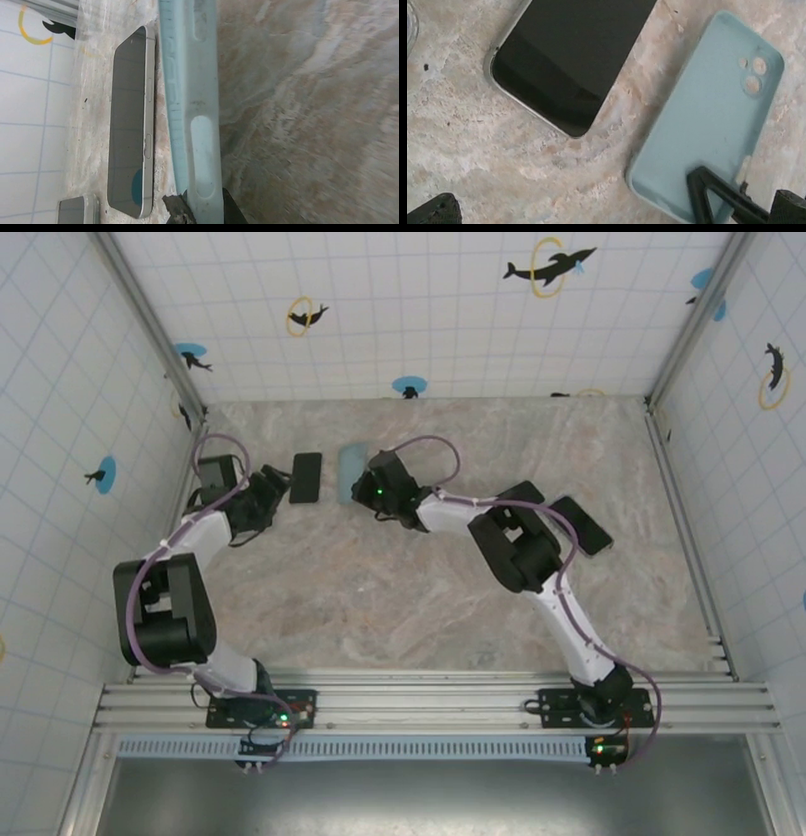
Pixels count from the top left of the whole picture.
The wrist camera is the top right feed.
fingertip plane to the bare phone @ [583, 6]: 0.126 m
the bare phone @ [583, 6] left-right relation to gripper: left
